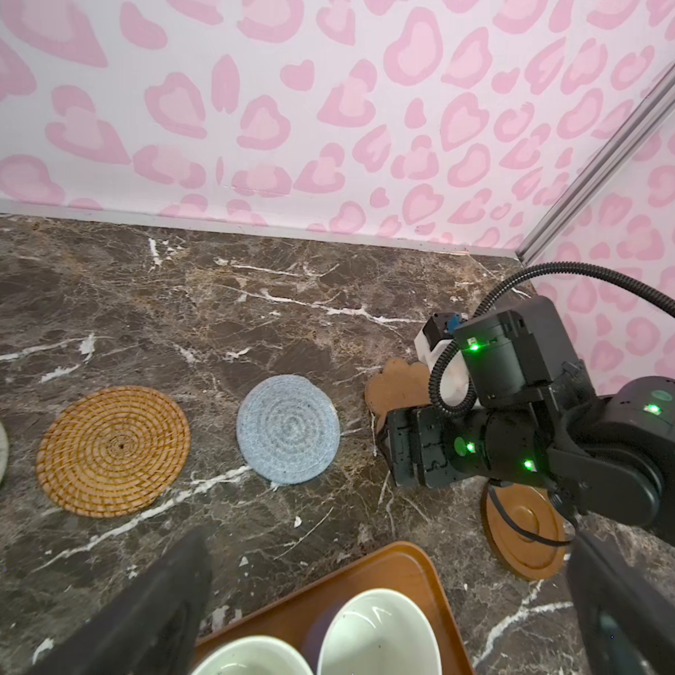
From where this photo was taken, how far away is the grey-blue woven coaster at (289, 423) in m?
Approx. 0.389 m.
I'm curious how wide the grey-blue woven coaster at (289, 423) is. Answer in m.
Approx. 0.106 m.
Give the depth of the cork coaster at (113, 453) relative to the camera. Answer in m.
Approx. 0.318 m.
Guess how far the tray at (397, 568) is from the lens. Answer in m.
Approx. 0.360 m.
